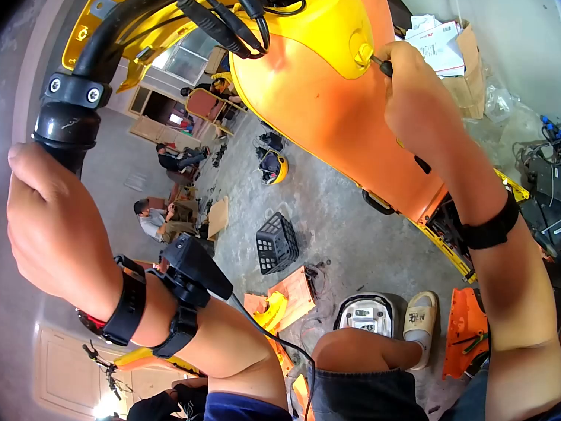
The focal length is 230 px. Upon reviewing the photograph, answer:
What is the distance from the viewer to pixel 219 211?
2.241m

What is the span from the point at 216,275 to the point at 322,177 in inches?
45.84

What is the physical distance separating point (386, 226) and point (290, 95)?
31.88 inches

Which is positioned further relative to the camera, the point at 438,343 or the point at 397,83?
the point at 438,343

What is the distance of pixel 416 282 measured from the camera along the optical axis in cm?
69.3

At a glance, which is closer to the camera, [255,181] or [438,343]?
[438,343]

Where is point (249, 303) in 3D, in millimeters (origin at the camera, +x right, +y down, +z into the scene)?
(-199, 567, 1318)

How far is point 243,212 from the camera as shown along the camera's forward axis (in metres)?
1.896

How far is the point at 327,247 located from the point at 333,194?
11.28 inches

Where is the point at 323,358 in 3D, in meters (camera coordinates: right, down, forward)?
(0.071, 0.253, 0.329)

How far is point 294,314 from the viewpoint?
105.3 cm

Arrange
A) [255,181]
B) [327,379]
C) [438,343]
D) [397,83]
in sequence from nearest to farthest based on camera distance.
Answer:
1. [397,83]
2. [327,379]
3. [438,343]
4. [255,181]

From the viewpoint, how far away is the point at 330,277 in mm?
1011

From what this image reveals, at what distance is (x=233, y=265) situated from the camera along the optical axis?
5.674ft

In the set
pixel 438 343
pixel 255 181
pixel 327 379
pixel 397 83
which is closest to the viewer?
pixel 397 83

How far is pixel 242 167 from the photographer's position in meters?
2.291

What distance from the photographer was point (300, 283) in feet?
3.551

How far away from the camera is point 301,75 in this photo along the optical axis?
0.206 meters

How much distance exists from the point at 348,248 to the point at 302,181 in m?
0.595

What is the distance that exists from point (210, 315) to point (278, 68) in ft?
0.801

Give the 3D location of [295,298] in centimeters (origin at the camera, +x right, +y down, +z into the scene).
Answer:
(7.1, 43.2, 106.9)

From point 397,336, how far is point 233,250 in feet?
4.664
